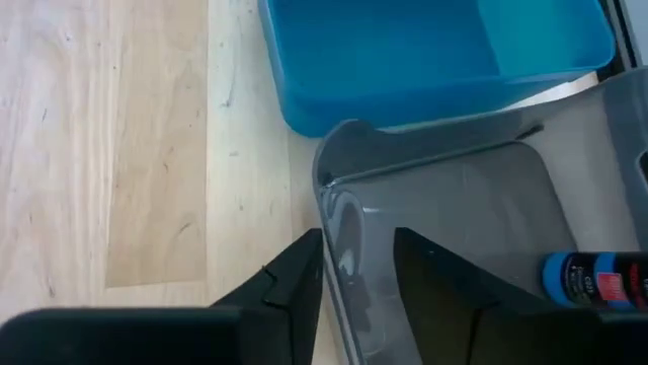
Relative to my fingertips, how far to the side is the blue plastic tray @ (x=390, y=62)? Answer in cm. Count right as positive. +3.4
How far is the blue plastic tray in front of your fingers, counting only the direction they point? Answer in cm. 14.4
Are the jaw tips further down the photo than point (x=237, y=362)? no
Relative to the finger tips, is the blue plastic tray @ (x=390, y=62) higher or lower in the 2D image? higher
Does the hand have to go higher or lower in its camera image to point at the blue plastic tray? up
